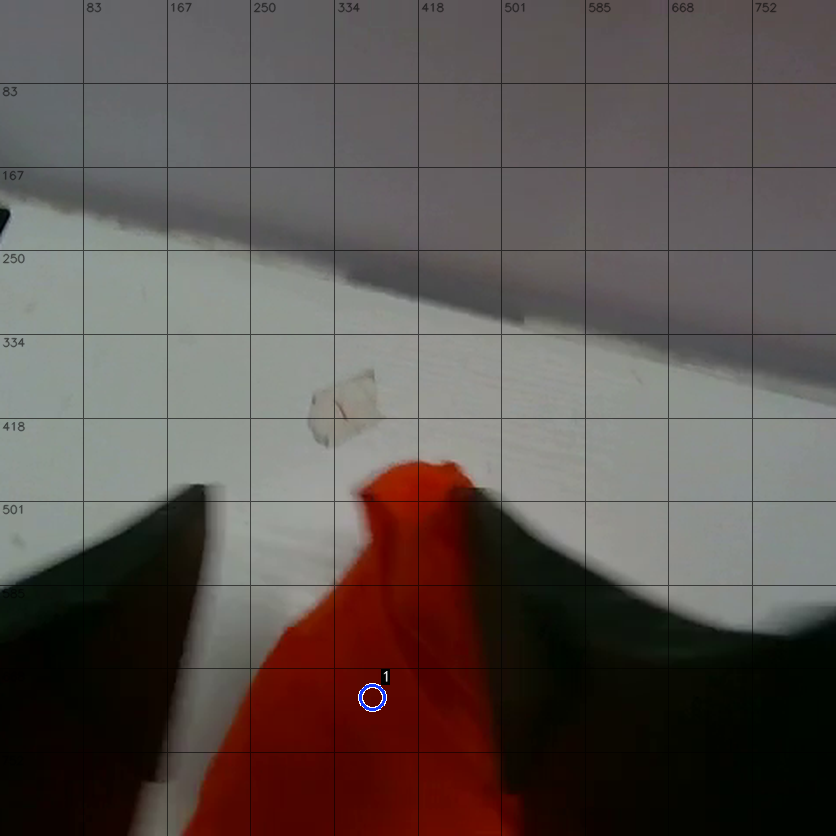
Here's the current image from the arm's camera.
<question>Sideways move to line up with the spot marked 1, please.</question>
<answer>0.4 inches to the right</answer>
